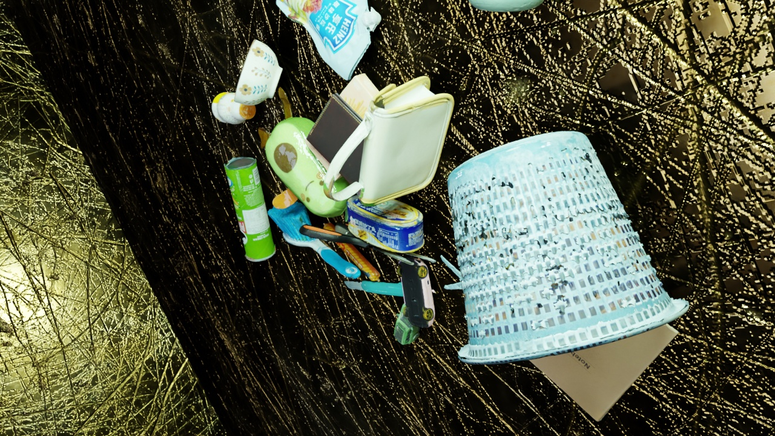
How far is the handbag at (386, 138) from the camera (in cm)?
72.1
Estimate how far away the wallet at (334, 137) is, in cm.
82.9
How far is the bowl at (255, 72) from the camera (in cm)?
97.3
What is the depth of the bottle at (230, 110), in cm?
111.6
